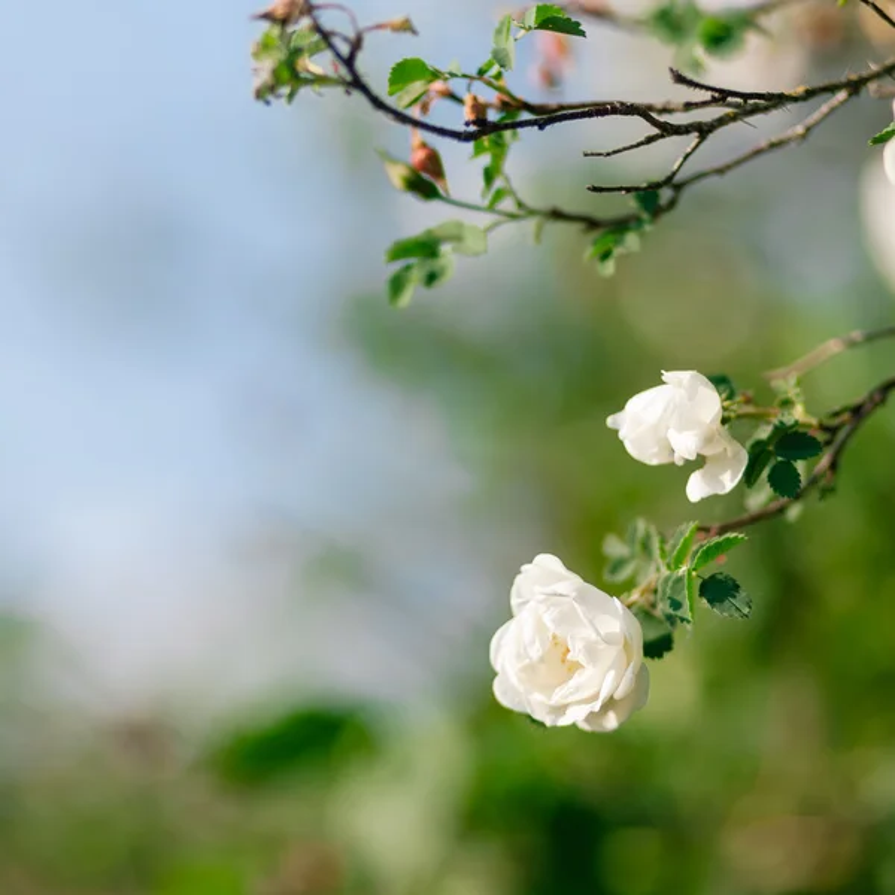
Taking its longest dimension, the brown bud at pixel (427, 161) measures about 19 mm.
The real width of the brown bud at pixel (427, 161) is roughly 8 mm.
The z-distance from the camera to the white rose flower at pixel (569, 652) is 415 mm.
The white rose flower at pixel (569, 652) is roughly 46 mm across.
